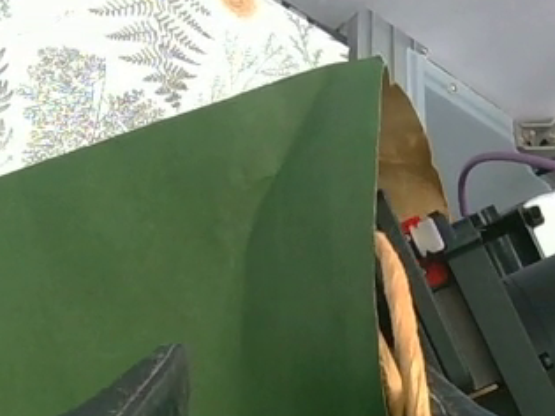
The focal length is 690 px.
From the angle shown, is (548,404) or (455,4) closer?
(548,404)

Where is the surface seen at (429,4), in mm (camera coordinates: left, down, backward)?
(-146, -194, -684)

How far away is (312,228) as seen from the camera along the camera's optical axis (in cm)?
16.3

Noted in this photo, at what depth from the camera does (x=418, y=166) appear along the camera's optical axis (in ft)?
0.683

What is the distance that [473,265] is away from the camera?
17.7cm

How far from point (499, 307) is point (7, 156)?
324 mm

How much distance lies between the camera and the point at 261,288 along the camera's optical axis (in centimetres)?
16.5

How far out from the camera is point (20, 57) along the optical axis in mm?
441

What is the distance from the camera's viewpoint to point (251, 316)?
0.538 ft

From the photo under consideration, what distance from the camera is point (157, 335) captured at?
0.177 m

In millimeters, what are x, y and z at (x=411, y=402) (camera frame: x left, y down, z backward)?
(-23, 33, -116)

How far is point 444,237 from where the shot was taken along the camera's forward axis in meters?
0.177

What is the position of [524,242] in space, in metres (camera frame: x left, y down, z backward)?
(-0.161, 0.023, -0.446)

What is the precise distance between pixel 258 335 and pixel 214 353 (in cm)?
1.3

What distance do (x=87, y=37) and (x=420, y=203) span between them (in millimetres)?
337

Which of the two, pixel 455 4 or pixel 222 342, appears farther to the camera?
pixel 455 4

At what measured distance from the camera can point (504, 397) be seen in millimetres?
169

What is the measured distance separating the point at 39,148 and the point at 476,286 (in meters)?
0.320

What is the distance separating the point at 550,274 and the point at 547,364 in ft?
0.090

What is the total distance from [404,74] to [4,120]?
0.411 meters
